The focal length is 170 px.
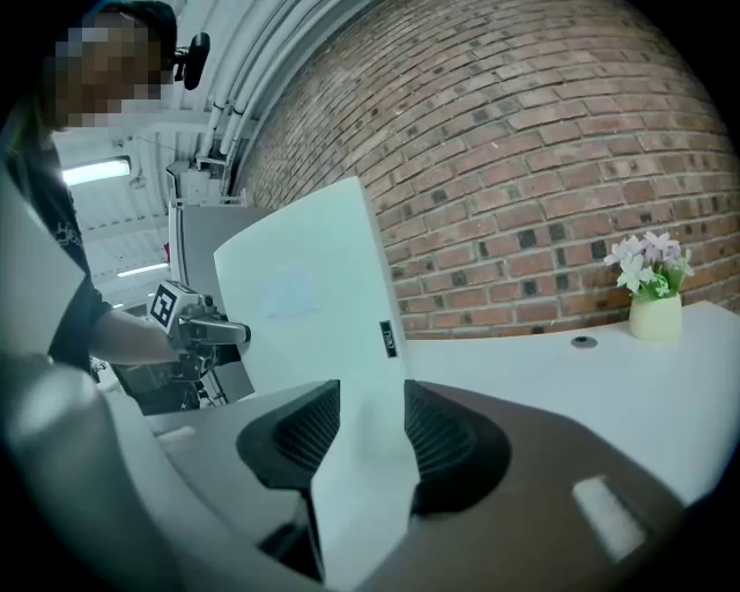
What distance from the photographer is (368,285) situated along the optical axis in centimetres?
16.2

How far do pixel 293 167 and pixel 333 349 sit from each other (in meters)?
1.08

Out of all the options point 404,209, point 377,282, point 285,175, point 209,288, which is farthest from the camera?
point 285,175

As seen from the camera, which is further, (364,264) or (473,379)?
(473,379)

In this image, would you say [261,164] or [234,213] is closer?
[234,213]

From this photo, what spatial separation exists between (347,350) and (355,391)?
0.05 m

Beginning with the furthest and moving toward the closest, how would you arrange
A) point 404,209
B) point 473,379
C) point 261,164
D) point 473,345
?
1. point 261,164
2. point 404,209
3. point 473,345
4. point 473,379

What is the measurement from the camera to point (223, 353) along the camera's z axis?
242 mm

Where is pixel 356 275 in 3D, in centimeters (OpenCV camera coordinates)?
(-1.2, -1.9, 16.4)

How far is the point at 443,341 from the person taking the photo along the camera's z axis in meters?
0.48

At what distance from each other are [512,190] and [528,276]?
21.5cm

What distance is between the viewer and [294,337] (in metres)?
0.19

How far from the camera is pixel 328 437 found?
0.08 metres

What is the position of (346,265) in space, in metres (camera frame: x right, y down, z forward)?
(-0.023, -0.029, 0.165)

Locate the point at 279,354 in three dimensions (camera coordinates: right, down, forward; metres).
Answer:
(-0.115, 0.075, 0.203)

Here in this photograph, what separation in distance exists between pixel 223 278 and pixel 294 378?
17.7cm

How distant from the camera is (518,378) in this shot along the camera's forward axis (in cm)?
23.5

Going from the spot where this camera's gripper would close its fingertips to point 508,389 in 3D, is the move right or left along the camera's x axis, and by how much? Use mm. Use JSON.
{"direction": "right", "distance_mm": 235}

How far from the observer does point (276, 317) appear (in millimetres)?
194

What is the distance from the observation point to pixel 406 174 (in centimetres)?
46.9

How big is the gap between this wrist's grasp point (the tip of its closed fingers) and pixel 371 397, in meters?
0.09

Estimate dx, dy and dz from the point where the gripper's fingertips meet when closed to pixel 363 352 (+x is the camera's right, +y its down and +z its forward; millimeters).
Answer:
(1, 4, 65)

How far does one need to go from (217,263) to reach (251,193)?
159.6cm

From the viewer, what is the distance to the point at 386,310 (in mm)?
160

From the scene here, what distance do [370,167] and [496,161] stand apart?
40.1 cm

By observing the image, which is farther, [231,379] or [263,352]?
[231,379]

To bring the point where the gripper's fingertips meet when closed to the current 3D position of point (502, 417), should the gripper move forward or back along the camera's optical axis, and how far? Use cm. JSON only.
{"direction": "back", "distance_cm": 5.9}
